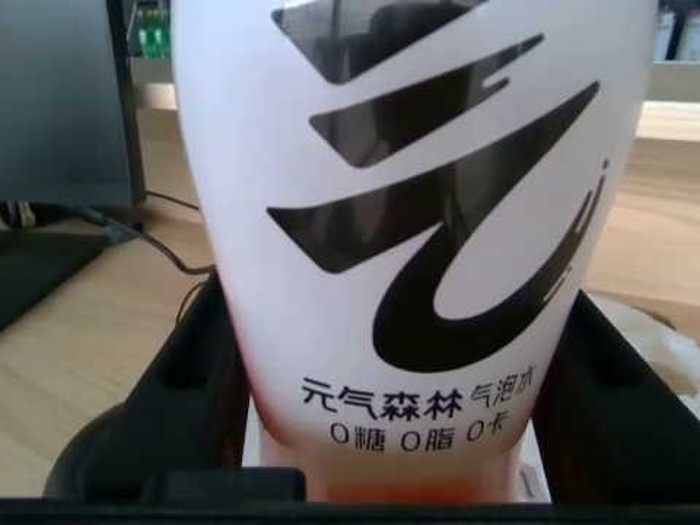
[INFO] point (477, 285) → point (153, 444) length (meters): 0.05
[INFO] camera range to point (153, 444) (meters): 0.07
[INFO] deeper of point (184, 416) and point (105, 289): point (105, 289)
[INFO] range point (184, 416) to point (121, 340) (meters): 0.33
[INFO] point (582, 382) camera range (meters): 0.08
